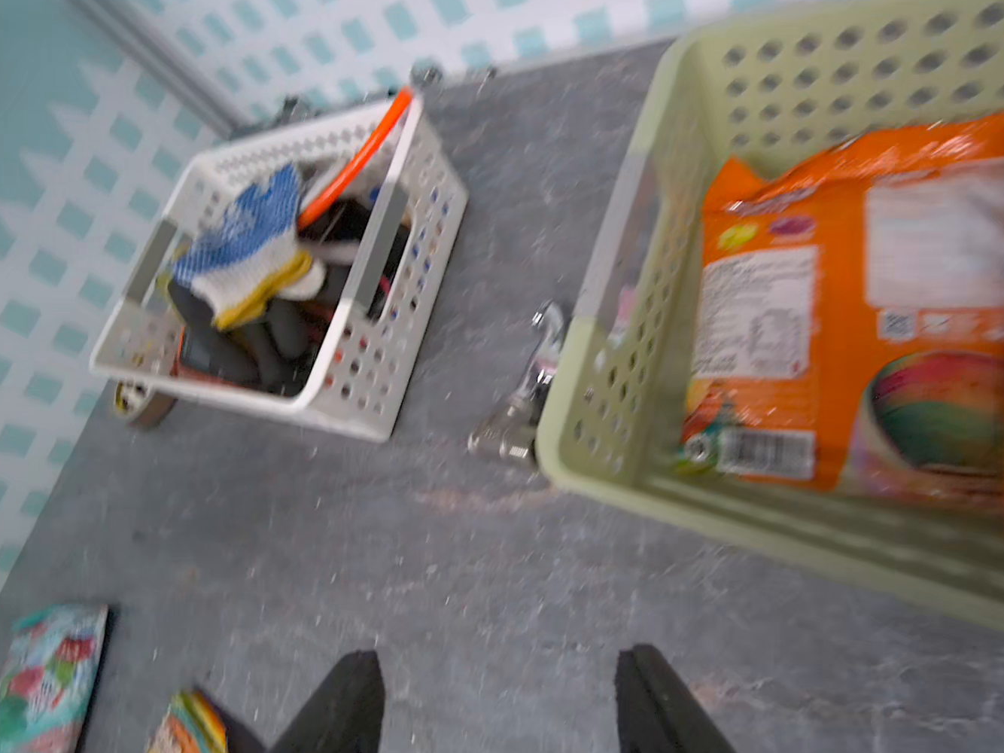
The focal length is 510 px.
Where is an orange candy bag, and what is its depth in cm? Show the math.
Location: (868, 255)
Opposite edges: (837, 490), (880, 132)
Size in the image = sqrt((880 - 837)^2 + (490 - 132)^2) = 361 px
Physical size: about 15.9 cm
Depth = focal length * physical size / size in the image = 510 * 15.9 / 361 = 22.5 cm
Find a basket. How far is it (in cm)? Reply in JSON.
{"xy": [768, 86], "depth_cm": 24.6}
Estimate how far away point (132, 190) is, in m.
0.640
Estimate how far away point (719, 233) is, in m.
0.261
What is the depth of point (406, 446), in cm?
34.4
